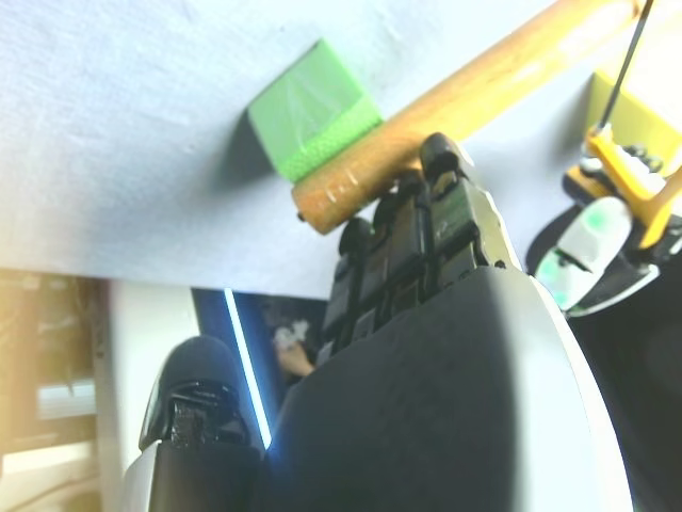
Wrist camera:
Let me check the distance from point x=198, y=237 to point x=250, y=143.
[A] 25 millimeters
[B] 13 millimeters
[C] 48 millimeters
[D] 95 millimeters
D

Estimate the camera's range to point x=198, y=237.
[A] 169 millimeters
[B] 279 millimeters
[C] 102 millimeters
B

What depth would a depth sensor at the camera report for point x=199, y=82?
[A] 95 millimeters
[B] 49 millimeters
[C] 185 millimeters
C

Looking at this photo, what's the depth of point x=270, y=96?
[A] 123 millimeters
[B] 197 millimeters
B

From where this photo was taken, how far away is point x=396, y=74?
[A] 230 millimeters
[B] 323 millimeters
A

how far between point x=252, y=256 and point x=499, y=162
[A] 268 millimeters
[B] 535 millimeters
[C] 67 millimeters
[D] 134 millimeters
A

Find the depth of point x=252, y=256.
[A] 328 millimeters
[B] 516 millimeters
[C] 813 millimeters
A

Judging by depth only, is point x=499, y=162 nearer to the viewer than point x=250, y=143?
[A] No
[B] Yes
A

